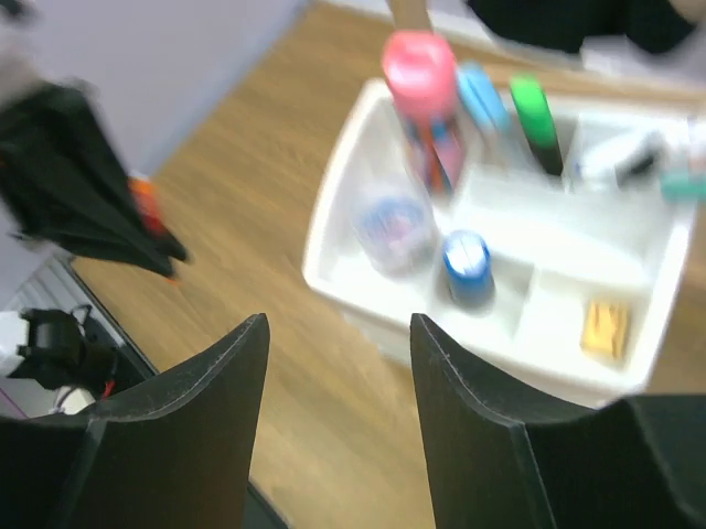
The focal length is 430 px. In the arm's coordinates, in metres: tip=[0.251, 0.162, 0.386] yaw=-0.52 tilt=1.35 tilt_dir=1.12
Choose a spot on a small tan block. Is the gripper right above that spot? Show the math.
Small tan block: pixel (607, 320)
Spot straight below the gripper: (453, 432)
Error right in the picture ≈ 0.123 m
Error up in the picture ≈ 0.041 m
Picture right, in the arm's axes = (cos(yaw), sin(yaw)) = (cos(-0.52), sin(-0.52)) = (0.868, -0.497)
Picture up, in the arm's axes = (-sin(yaw), cos(yaw)) = (0.497, 0.868)
Move = error right × picture right + error up × picture up = 0.123 × (0.868, -0.497) + 0.041 × (0.497, 0.868) = (0.127, -0.026) m
New position = tip + move = (0.251, 0.162) + (0.127, -0.026) = (0.378, 0.136) m
Length of the move = √(0.127² + (-0.026)²) = 0.130 m
Lined up (within 0.02 m)? 0.130 ≥ 0.02, so no
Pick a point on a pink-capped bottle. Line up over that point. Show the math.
Pink-capped bottle: pixel (417, 57)
Spot straight below the gripper: (453, 432)
Error right in the picture ≈ 0.034 m (as if seen from straight overhead; perspective puts the point's pixel left of the landing spot)
Error up in the picture ≈ 0.169 m
Picture right, in the arm's axes = (cos(yaw), sin(yaw)) = (cos(-0.52), sin(-0.52)) = (0.868, -0.497)
Picture up, in the arm's axes = (-sin(yaw), cos(yaw)) = (0.497, 0.868)
Move = error right × picture right + error up × picture up = 0.034 × (0.868, -0.497) + 0.169 × (0.497, 0.868) = (0.114, 0.130) m
New position = tip + move = (0.251, 0.162) + (0.114, 0.130) = (0.365, 0.292) m
Length of the move = √(0.114² + 0.130²) = 0.173 m
Lined up before the move (within 0.02 m)? 0.173 ≥ 0.02, so no
